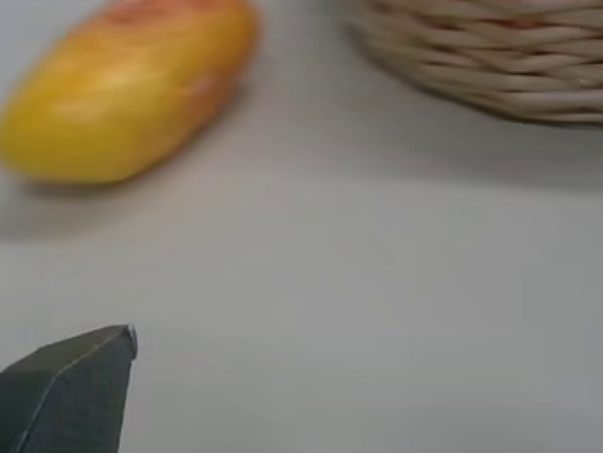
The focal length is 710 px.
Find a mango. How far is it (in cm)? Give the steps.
Location: (145, 70)
Edge pixels: (76, 27), (182, 146)
Size in the image = √((182 - 76)² + (146 - 27)²) = 159 px
Real size ≈ 5.0 cm
Distance from the camera = focal length × real size / size in the image = 710 × 5.0 / 159 = 22.3 cm
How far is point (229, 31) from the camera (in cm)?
24.7
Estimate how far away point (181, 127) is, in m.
0.235
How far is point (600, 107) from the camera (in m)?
0.230
